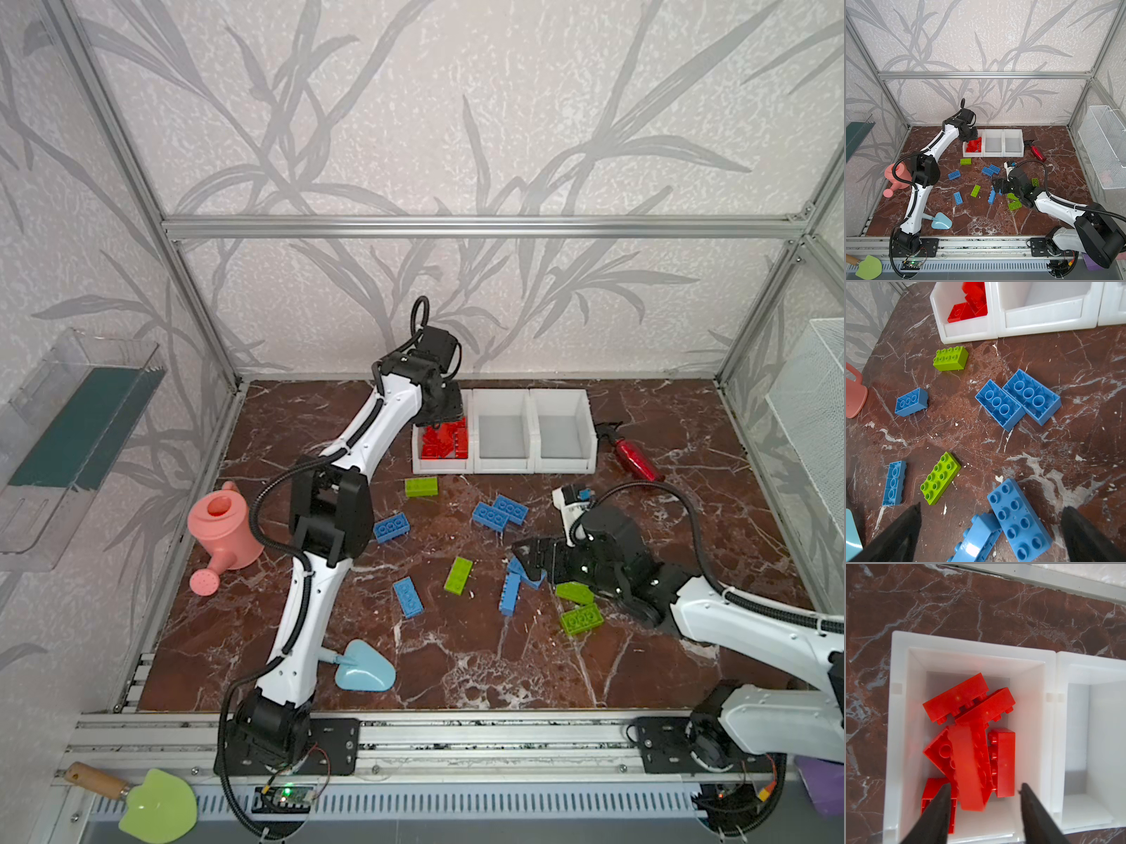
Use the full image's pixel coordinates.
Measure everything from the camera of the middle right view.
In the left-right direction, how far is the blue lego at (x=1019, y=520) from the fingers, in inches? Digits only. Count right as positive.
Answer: 1.2
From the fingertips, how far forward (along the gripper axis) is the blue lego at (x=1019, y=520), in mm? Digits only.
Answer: 30
